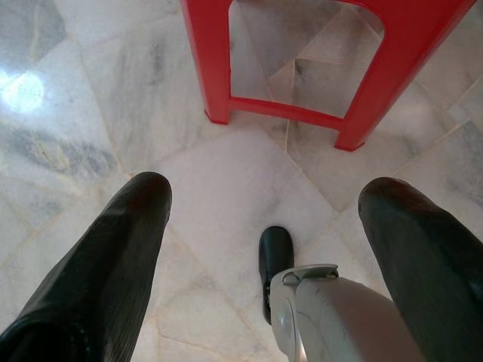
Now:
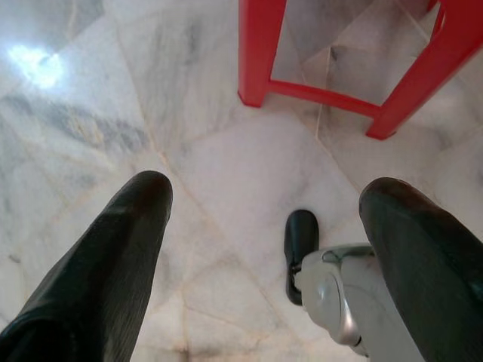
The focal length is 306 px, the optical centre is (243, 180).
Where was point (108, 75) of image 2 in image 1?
[72, 98]
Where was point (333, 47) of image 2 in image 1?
[297, 60]
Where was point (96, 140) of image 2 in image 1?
[62, 165]
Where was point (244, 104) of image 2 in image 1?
[211, 122]
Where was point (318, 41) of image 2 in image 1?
[282, 56]
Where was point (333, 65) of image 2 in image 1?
[298, 79]
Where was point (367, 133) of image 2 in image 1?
[335, 145]
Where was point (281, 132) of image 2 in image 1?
[250, 148]
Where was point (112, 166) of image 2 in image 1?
[79, 191]
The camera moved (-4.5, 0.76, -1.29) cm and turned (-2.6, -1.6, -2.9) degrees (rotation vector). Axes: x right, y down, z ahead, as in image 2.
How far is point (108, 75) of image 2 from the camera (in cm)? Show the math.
Same point in image 1: (72, 98)
Lens distortion: small
Without the rotation = (72, 98) rotated by (2.6, 1.6, 2.9) degrees = (85, 76)
Shift in x = 85 − 108 = -23 px
Pixels from centre = 85 − 243 = -158 px
Depth = (focal length × move right − pixels from centre × move ahead) / shift = (306 × (-4.5) − (-158) × (-1.29)) / (-23) = (-1377 − 203.82) / (-23) = -1580.82 / (-23) = 68.7 cm
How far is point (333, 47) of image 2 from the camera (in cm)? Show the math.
Same point in image 1: (297, 60)
Lens distortion: small
Without the rotation = (297, 60) rotated by (2.6, 1.6, 2.9) degrees = (313, 46)
Shift in x = 313 − 333 = -20 px
Pixels from centre = 313 − 243 = 70 px
Depth = (focal length × move right − pixels from centre × move ahead) / shift = (306 × (-4.5) − 70 × (-1.29)) / (-20) = (-1377 − (-90.3)) / (-20) = -1286.7 / (-20) = 64.3 cm
